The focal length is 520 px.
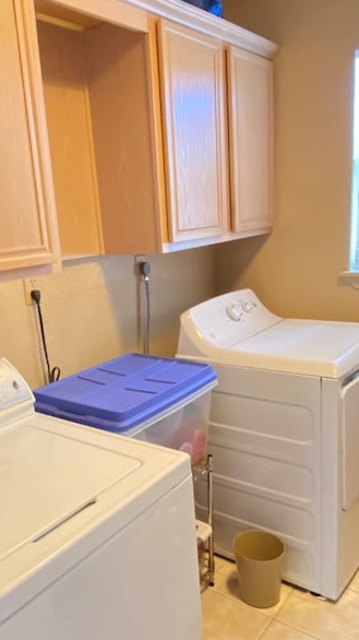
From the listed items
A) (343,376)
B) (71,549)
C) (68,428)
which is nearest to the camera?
(71,549)

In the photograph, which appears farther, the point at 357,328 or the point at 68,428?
the point at 357,328

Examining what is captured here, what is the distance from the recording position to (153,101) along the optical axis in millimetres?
1819

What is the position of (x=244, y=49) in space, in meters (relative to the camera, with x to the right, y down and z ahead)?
(0.26, -1.10, 2.27)

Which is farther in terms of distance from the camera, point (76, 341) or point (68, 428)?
point (76, 341)

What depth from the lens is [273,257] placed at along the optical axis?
8.72 ft

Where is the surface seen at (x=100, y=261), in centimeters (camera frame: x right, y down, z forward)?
(-32, -23, 211)

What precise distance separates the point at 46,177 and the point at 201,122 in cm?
83

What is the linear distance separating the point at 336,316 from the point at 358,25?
1194 mm

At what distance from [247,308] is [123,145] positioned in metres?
0.96

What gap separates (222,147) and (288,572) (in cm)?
170

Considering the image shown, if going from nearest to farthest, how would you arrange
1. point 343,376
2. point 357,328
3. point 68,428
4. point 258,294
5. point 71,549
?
point 71,549
point 68,428
point 343,376
point 357,328
point 258,294

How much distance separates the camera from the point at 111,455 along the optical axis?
1.22 meters

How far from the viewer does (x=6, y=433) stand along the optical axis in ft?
4.54

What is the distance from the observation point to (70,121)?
1.92 m

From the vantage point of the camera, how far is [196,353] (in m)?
2.11

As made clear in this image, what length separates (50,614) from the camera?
0.85 metres

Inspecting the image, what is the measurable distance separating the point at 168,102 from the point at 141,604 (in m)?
1.56

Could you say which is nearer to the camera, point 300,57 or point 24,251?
point 24,251

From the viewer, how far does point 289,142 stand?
8.25ft

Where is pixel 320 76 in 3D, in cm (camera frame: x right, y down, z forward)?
(59, -103, 239)

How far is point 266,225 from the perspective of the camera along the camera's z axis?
2.58 m

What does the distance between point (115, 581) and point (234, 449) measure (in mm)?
1119
